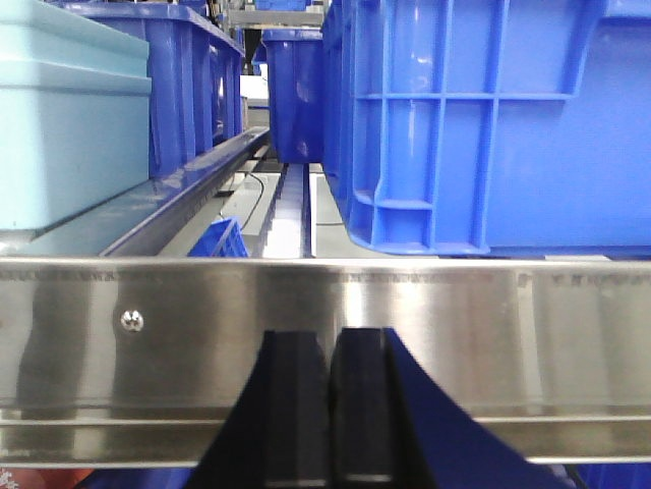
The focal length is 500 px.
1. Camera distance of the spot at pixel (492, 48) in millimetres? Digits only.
243
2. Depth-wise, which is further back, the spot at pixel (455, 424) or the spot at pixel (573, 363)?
spot at pixel (573, 363)
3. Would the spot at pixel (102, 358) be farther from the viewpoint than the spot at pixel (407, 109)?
no
